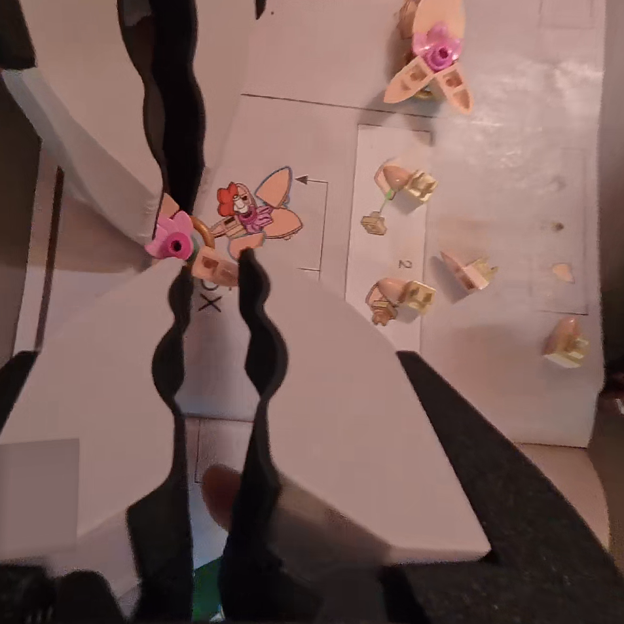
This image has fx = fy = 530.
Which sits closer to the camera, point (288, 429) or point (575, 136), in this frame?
point (288, 429)

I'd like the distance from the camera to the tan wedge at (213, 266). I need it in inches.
6.1 in

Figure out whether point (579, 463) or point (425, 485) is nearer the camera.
point (425, 485)

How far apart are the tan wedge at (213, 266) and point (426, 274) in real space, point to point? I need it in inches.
2.7 in

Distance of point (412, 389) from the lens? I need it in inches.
3.5 in

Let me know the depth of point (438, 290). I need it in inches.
6.9 in

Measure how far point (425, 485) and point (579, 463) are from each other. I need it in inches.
4.9 in

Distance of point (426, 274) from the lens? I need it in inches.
6.9 in

